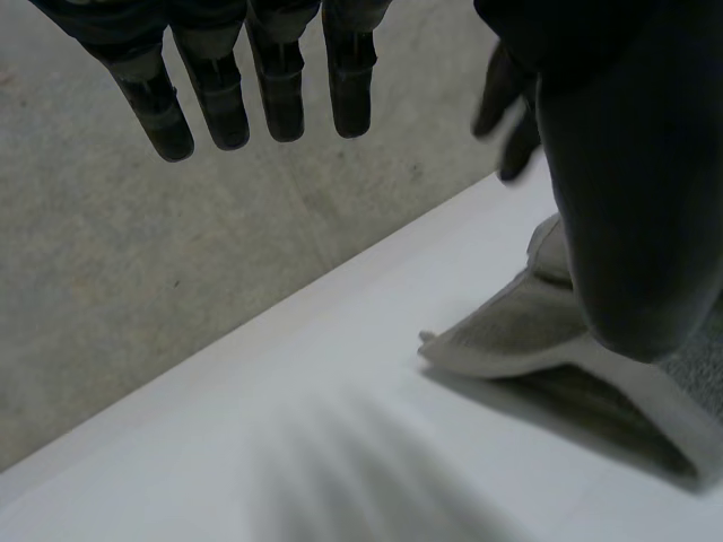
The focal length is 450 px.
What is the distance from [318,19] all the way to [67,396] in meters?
0.638

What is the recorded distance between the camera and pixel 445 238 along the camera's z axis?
2.005ft

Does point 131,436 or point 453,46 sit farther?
point 453,46

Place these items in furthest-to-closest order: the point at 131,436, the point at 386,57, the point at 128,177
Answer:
the point at 386,57 → the point at 128,177 → the point at 131,436

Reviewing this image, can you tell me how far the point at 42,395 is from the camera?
22.24 inches

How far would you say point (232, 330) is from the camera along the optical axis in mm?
653

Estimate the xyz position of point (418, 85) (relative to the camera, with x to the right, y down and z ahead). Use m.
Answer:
(0.094, -0.319, 0.744)

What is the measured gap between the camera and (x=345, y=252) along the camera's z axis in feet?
2.355

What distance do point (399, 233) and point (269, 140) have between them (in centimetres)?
24.8

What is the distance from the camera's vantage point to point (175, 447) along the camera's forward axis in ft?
1.353

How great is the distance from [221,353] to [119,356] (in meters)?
0.144

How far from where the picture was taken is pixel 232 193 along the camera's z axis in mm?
636

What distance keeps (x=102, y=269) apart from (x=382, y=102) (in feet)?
1.590

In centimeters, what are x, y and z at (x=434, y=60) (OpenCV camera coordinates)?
(12.2, -36.5, 75.1)

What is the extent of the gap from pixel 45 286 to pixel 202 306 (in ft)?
0.627

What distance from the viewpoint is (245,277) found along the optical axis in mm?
656

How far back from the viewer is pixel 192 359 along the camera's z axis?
61.6 cm

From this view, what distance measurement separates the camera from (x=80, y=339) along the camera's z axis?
576 millimetres

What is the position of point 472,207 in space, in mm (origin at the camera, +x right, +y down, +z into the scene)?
(171, -105, 689)

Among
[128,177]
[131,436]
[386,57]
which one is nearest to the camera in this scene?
[131,436]

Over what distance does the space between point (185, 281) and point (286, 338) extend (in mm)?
190

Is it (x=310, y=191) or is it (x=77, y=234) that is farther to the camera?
(x=310, y=191)

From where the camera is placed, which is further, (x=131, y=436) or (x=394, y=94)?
(x=394, y=94)
